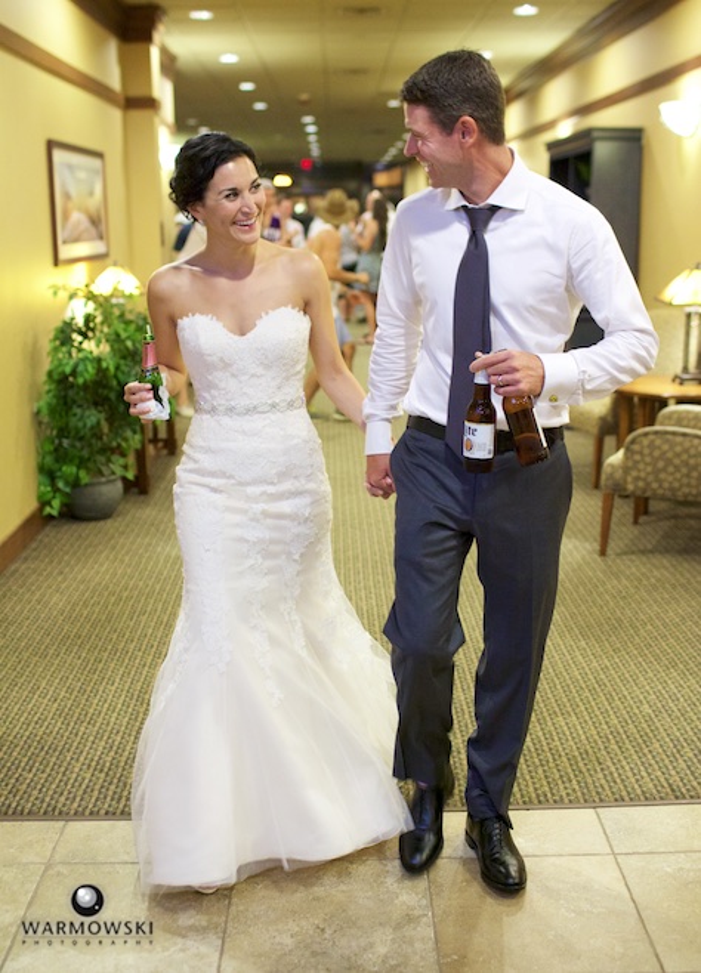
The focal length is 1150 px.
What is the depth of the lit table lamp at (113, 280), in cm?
748.8
